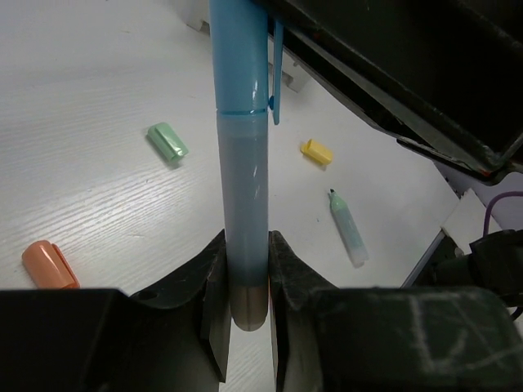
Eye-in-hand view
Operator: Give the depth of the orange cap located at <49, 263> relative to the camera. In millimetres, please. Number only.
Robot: 224
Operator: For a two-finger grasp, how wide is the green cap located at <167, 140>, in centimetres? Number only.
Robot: 2.5
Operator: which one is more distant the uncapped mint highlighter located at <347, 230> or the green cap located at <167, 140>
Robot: uncapped mint highlighter
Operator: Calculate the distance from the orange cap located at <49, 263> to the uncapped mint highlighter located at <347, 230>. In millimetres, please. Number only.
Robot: 320
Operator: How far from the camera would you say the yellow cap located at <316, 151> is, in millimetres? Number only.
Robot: 434
